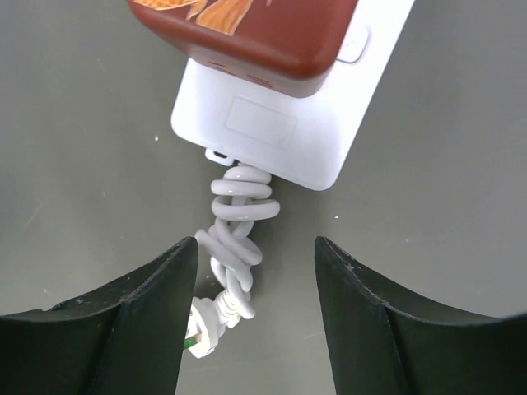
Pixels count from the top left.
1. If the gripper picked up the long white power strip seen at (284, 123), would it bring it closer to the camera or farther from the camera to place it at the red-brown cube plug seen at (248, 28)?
Closer
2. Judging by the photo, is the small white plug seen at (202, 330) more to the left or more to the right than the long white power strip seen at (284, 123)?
Left
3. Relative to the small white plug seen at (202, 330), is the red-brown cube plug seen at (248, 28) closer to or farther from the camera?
Closer
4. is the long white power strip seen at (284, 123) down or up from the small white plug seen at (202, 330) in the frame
Up
